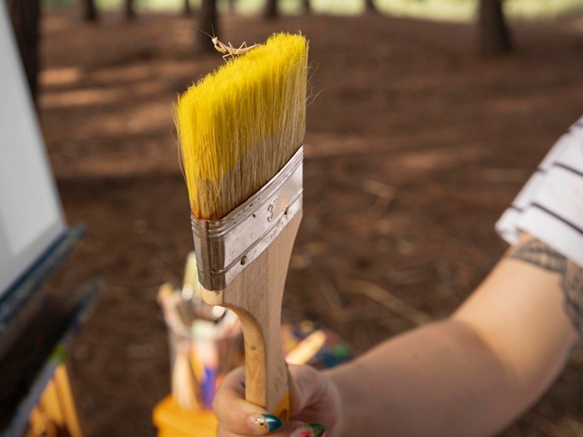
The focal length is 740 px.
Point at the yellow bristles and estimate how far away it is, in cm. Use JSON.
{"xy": [242, 124], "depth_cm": 34.2}
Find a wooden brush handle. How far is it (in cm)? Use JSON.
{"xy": [262, 320], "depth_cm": 37.1}
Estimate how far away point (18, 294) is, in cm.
55.1
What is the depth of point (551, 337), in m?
0.55
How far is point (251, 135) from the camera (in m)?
0.35
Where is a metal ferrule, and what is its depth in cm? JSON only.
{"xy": [247, 228], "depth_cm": 34.2}
